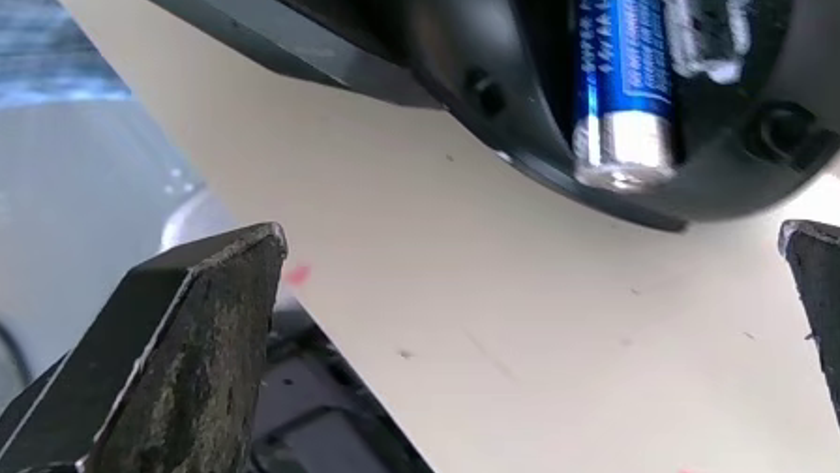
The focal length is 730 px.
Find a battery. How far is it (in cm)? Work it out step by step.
Position in the image: (617, 55)
Edge pixels: (580, 60), (668, 56)
Size in pixels = √((668 − 580)² + (60 − 56)²) = 88 px
Real size ≈ 1.3 cm
Distance = focal length × real size ÷ size in pixels = 730 × 1.3 ÷ 88 = 10.8 cm
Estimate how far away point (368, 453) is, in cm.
35.5
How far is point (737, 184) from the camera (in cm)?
11.3
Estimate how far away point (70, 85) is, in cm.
94.0
